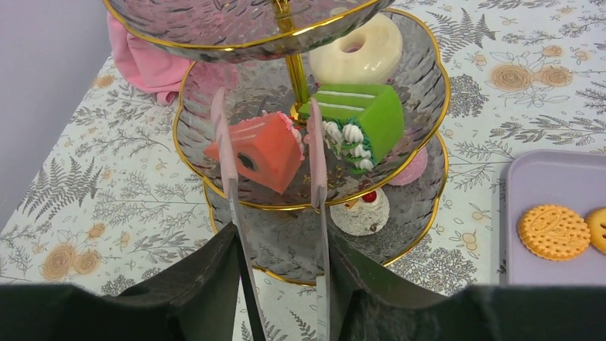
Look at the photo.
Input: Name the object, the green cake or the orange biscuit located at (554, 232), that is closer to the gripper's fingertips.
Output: The green cake
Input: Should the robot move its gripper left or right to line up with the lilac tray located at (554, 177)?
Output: Right
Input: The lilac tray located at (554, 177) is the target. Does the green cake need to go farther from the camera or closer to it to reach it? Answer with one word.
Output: Farther
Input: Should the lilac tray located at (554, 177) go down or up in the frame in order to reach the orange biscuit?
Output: Down
